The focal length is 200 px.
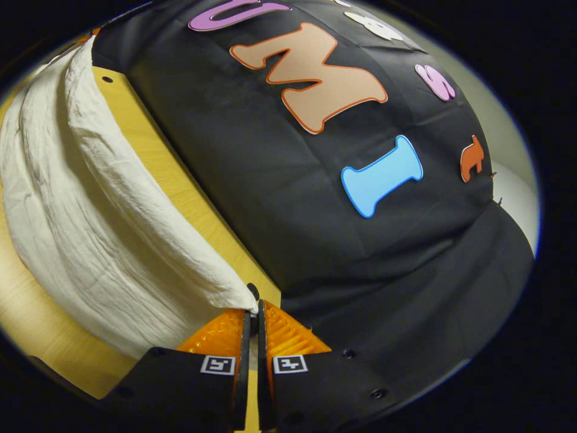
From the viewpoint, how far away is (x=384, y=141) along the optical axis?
0.424 meters

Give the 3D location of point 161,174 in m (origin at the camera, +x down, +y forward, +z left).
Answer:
(-0.108, 0.341, 0.268)

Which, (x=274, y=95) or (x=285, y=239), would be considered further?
(x=285, y=239)

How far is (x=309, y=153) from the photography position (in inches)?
16.52

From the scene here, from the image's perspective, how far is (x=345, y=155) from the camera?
43.0 cm

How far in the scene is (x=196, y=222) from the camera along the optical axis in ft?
1.268

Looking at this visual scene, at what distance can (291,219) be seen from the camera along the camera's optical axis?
19.16 inches

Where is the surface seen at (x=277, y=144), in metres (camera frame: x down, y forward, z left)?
(-0.184, 0.404, 0.018)

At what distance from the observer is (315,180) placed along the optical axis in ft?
1.467

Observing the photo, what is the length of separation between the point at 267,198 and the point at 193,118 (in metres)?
0.290

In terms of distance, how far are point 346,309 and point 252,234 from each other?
51.8 centimetres

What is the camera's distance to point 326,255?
55.3cm

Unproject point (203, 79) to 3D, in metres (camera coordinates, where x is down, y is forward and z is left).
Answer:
(-0.379, 0.314, 0.179)

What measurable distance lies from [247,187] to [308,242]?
0.757 ft

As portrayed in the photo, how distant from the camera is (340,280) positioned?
0.617 metres

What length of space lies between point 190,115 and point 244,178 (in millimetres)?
227

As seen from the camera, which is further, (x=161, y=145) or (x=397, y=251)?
(x=397, y=251)

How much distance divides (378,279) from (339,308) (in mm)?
200

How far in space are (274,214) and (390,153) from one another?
363mm

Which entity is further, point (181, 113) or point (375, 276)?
point (375, 276)

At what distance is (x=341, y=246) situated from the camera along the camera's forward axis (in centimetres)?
54.0
